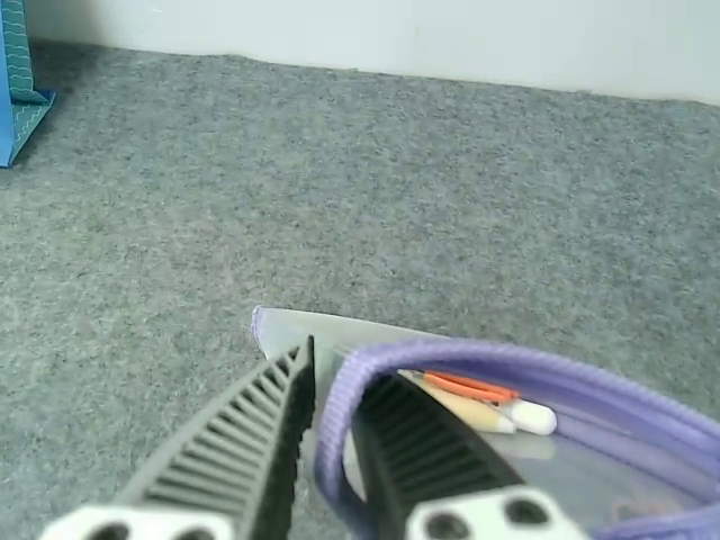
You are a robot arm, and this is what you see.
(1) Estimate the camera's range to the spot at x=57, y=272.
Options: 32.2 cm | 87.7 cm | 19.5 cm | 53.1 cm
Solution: 32.2 cm
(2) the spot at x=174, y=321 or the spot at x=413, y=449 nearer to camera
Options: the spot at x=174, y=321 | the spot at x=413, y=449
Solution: the spot at x=413, y=449
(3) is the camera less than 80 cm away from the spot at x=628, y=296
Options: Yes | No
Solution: Yes
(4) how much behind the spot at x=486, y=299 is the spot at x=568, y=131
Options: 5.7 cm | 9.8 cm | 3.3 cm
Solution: 9.8 cm
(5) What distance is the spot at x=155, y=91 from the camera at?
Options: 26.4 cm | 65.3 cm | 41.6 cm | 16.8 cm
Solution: 41.6 cm
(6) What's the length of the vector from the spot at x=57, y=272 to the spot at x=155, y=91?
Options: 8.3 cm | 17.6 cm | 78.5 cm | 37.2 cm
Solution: 17.6 cm
